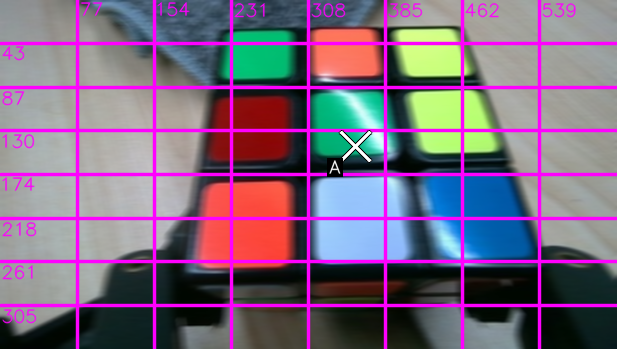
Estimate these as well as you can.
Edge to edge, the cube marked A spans 1.8 centimeters.
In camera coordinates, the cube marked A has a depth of 6.7 centimeters.
